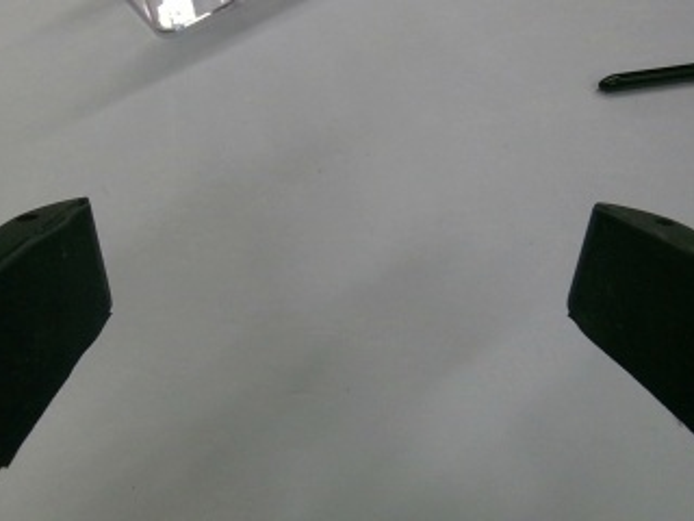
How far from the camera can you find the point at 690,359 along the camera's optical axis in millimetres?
70

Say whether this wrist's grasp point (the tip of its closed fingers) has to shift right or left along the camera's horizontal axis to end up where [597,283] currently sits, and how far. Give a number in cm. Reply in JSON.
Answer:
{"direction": "right", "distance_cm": 4.7}

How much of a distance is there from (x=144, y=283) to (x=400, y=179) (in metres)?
0.11

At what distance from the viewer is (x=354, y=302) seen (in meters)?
0.17

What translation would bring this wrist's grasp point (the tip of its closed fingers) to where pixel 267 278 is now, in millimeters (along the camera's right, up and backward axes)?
(-25, -11, -61)

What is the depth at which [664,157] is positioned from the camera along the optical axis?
0.20m

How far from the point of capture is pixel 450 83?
218 mm

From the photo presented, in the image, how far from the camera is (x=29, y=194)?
0.18 metres

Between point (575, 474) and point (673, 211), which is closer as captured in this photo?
point (575, 474)

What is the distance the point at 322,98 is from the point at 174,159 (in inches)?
2.76

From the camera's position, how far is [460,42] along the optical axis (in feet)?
0.76

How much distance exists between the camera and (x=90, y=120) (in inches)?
7.77

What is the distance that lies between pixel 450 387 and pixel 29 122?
0.669 feet

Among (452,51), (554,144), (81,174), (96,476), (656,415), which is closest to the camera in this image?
(96,476)

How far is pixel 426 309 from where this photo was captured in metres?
0.17

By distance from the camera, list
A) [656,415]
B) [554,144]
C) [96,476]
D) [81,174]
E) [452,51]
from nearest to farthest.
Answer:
[96,476] → [656,415] → [81,174] → [554,144] → [452,51]

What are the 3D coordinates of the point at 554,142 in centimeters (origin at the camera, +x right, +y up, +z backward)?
(8.7, 5.0, -20.5)

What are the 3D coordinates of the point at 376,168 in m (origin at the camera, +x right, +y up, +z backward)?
(0.012, 0.038, -0.194)

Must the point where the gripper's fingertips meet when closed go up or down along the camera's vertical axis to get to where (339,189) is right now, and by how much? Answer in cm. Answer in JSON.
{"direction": "up", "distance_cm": 2.3}

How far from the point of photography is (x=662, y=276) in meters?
0.07

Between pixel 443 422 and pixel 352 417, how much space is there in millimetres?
29

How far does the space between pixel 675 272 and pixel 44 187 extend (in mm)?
204

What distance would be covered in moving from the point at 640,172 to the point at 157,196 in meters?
0.20

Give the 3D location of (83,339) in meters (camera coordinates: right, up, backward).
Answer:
(-0.045, -0.014, -0.077)

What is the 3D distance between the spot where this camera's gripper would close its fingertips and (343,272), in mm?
65

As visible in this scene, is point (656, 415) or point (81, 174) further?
point (81, 174)

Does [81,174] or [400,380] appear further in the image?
[81,174]
